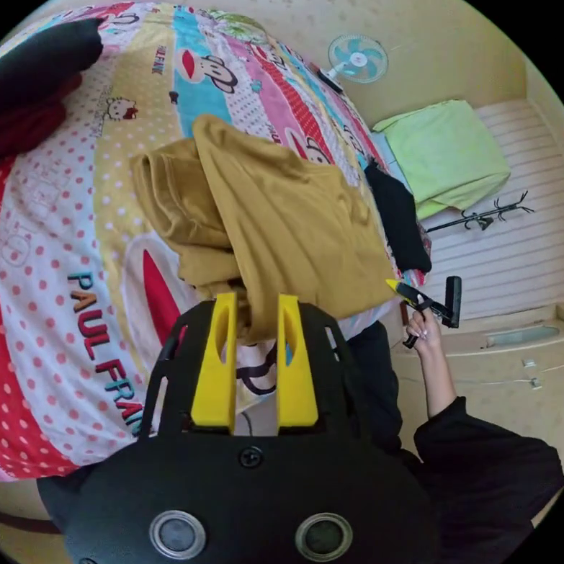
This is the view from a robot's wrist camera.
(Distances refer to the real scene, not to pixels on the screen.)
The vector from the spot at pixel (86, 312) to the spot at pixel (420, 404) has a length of 139.8 centimetres.
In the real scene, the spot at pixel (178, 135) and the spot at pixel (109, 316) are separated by 23.9 centimetres, point to point.
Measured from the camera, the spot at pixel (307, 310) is 10.8 centimetres away.
